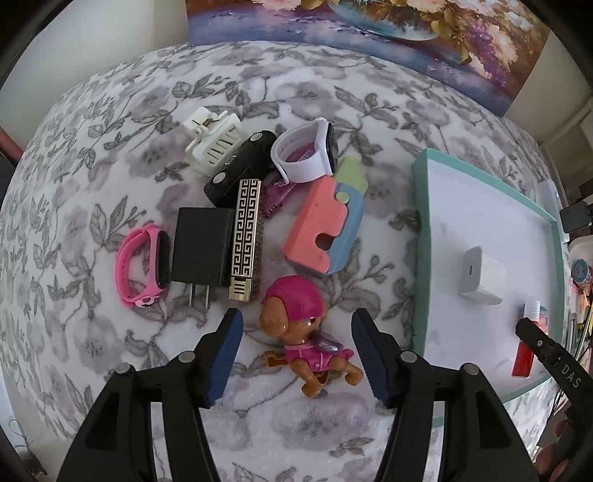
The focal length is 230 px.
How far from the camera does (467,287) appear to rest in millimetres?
152

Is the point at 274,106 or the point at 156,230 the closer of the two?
the point at 156,230

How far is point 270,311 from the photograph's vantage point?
0.425ft

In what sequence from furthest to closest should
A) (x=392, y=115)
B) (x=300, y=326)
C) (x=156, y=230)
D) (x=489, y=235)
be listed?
(x=392, y=115) > (x=489, y=235) > (x=156, y=230) > (x=300, y=326)

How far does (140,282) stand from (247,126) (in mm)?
171

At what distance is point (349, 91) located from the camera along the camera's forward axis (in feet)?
0.692

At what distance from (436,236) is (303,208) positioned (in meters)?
0.120

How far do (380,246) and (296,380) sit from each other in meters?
0.120

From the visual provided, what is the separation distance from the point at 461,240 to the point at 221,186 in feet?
0.696

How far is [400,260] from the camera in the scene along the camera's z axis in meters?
0.170

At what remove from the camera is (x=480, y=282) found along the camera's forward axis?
0.137 meters

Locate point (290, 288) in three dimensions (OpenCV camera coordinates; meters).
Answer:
(-0.003, 0.020, 0.134)

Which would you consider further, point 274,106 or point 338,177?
point 274,106

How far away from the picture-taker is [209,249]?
0.137m

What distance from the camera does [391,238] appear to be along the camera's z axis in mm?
173

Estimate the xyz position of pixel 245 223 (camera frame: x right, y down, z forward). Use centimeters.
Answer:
(-3.2, -2.0, 14.3)

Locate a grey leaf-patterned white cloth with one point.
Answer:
[111,148]

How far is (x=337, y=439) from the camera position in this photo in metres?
0.135
